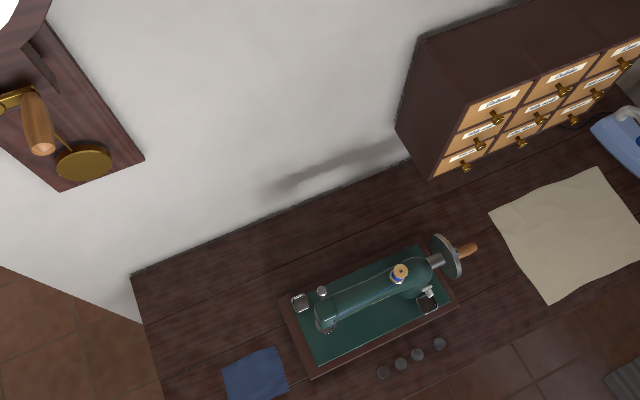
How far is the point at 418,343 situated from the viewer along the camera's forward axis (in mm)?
1171

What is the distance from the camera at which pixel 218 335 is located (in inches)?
46.31

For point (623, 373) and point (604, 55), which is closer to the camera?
point (604, 55)

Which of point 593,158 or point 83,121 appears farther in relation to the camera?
point 593,158

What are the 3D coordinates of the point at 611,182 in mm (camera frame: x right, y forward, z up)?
(902, 1368, 54)

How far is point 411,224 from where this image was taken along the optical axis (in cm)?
130.8

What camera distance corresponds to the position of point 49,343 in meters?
1.909

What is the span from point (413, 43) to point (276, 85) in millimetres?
298

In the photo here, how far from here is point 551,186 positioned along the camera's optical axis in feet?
4.460

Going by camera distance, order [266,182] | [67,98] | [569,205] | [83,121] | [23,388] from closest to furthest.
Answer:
[67,98], [83,121], [266,182], [569,205], [23,388]

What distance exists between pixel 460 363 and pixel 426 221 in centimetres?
39.9

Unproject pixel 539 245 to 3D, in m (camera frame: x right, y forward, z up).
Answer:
(0.637, 1.282, -0.132)

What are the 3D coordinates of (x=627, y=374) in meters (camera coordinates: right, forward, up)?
(1.296, 1.863, -0.735)

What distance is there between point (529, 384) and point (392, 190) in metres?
1.152

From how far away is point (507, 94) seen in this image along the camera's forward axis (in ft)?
2.778

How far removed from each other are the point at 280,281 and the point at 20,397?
1.396 metres

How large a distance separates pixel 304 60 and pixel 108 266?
0.763 meters

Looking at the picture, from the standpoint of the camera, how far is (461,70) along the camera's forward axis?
2.751 feet

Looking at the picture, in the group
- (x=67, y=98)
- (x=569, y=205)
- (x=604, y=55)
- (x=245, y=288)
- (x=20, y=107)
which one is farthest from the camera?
(x=569, y=205)

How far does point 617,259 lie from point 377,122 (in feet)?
2.660

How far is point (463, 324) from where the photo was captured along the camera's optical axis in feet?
3.909

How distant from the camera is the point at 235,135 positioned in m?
0.898
